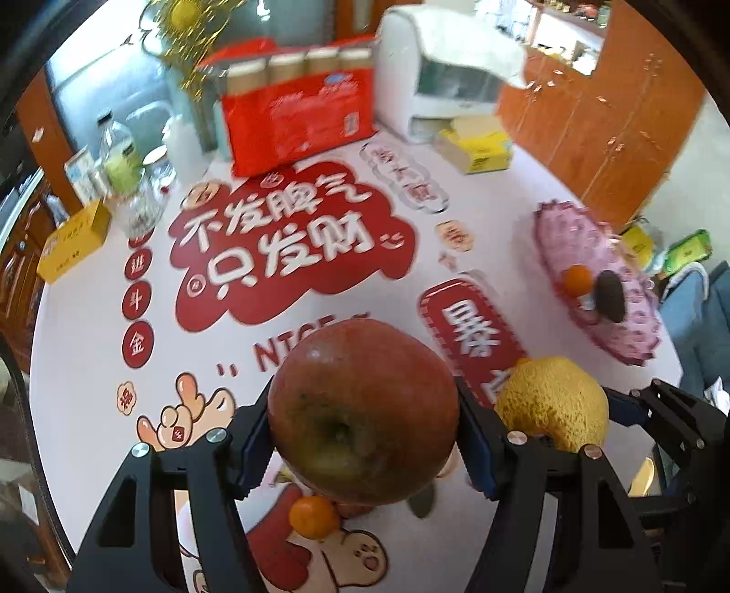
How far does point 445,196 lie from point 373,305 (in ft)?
0.783

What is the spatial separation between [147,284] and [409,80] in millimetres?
522

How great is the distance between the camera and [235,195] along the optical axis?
1.263 ft

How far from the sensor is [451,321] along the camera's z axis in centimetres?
30.2

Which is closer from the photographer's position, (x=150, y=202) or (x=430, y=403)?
(x=430, y=403)

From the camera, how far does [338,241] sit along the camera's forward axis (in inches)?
13.61

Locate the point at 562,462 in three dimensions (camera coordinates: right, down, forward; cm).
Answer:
(6.1, 4.7, 6.0)

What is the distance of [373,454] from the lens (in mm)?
70

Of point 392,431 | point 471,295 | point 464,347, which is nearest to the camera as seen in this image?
point 392,431

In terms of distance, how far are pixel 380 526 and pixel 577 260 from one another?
0.468 metres

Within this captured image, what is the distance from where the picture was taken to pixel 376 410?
7.1 centimetres

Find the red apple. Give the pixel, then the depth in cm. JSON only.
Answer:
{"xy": [365, 419], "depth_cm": 7.0}

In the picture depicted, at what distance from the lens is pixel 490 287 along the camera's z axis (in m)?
0.330

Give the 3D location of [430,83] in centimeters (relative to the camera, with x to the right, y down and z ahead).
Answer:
(12.0, -40.1, 36.8)

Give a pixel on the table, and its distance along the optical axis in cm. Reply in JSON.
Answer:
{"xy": [502, 219], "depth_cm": 40.1}

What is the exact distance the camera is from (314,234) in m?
0.349

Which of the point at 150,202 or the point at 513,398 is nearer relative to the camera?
the point at 513,398

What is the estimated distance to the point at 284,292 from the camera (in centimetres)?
30.5

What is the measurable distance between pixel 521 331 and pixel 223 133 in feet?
1.797
